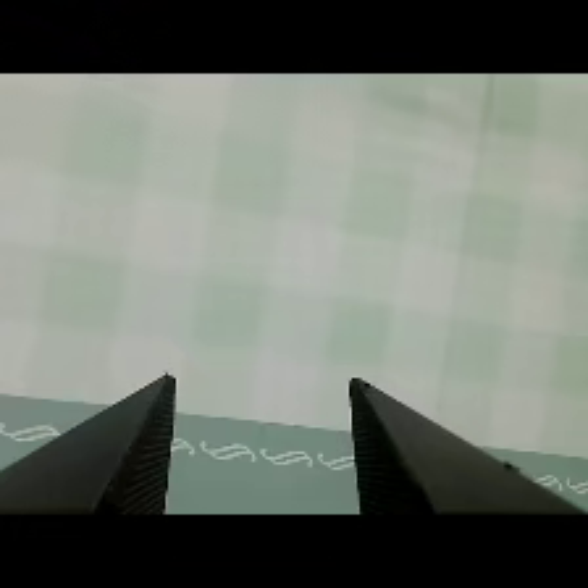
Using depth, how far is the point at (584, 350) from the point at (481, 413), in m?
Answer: Close to 0.084 m.
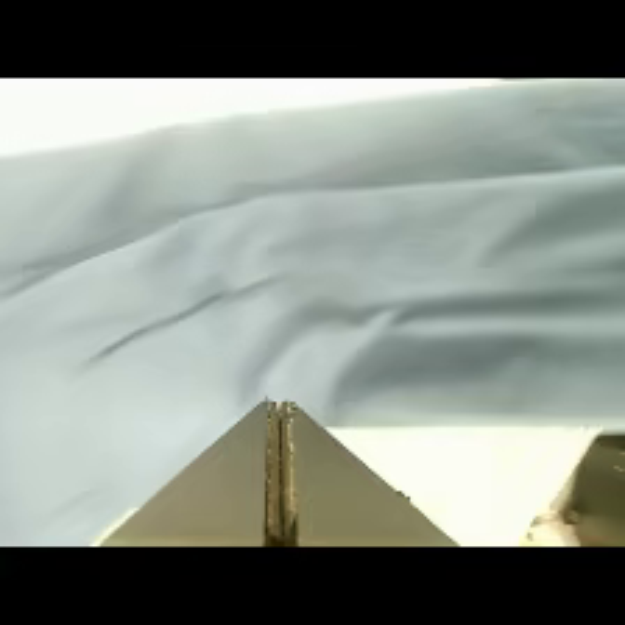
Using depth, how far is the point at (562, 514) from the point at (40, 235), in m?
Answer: Close to 0.437 m.
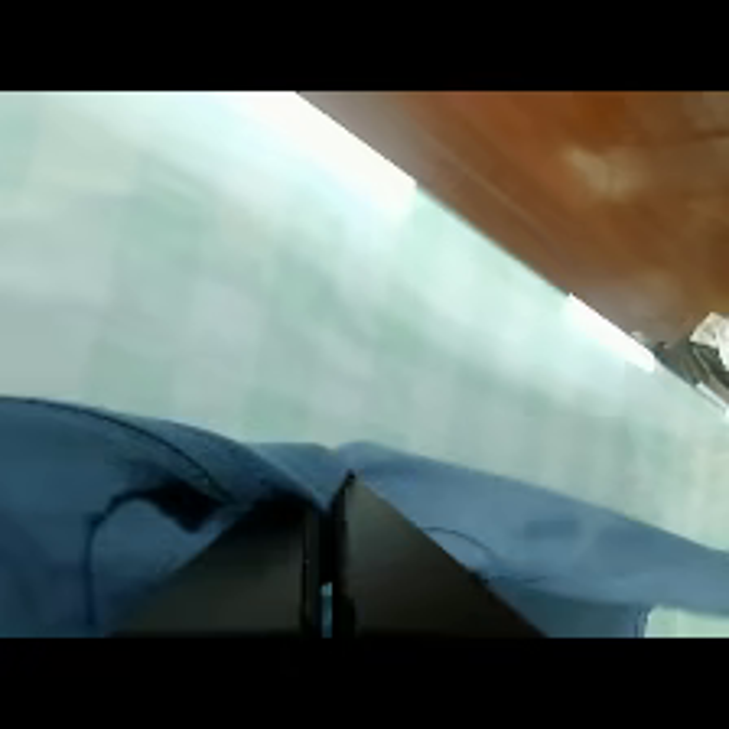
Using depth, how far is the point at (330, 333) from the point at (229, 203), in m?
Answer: Close to 0.083 m.
